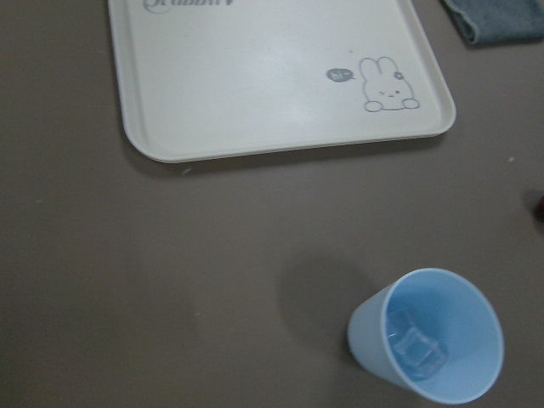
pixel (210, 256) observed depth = 30.1 cm.
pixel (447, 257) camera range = 34.1 cm.
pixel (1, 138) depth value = 30.0 cm.
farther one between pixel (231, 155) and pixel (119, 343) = Pixel (231, 155).
